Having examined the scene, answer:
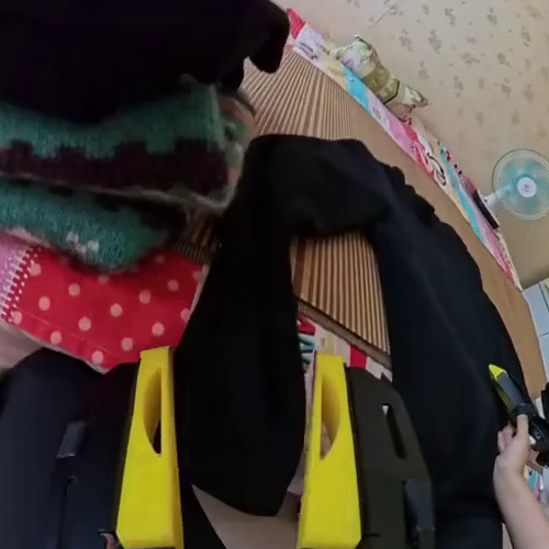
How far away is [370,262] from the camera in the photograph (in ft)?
1.440

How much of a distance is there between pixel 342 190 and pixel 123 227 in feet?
0.992

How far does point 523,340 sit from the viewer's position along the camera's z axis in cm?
102.5

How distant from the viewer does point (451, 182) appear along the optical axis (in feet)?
4.738

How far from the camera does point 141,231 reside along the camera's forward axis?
18.6cm

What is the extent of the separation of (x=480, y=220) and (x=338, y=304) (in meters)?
1.608

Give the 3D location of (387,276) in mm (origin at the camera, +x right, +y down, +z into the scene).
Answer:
(151, -3, 411)

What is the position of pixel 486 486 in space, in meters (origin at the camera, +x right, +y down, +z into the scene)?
(0.396, 0.342, 0.390)

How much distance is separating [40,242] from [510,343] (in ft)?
3.516

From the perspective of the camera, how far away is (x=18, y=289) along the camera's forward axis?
174mm

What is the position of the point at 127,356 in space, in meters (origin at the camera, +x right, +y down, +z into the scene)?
(-0.100, 0.052, 0.191)

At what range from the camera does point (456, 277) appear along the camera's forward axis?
0.676 meters

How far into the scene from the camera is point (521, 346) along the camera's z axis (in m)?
0.959

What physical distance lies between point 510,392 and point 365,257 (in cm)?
42.5

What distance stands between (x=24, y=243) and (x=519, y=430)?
755mm

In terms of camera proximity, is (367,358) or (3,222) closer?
(3,222)

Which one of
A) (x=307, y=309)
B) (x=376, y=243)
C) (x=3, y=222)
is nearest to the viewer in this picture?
(x=3, y=222)

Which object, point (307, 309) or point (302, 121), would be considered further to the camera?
point (302, 121)

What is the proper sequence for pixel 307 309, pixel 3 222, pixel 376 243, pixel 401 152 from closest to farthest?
pixel 3 222, pixel 307 309, pixel 376 243, pixel 401 152

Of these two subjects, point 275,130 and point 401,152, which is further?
point 401,152

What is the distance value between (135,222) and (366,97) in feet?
4.586

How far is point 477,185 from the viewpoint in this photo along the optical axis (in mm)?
1966

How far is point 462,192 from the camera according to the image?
155.2 cm
